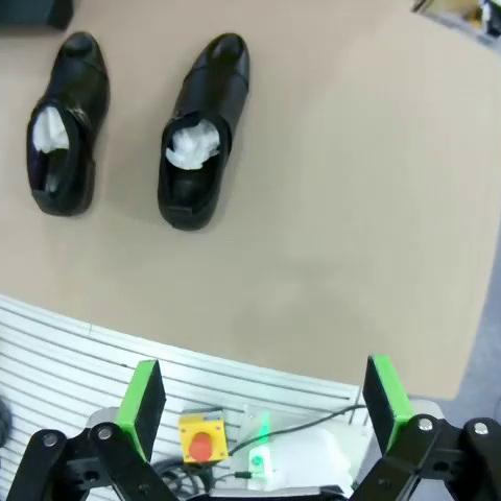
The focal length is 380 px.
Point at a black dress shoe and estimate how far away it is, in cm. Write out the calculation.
Pixel: (213, 94)
Endpoints: (170, 121), (232, 138)
Size in pixels = √((232 - 170)² + (138 - 121)²) = 64 px
True size ≈ 7.1 cm
Depth = focal length × true size / size in pixels = 380 × 7.1 / 64 = 42.2 cm
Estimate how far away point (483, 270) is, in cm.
51.0
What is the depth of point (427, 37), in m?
0.498
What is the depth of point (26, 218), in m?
0.462
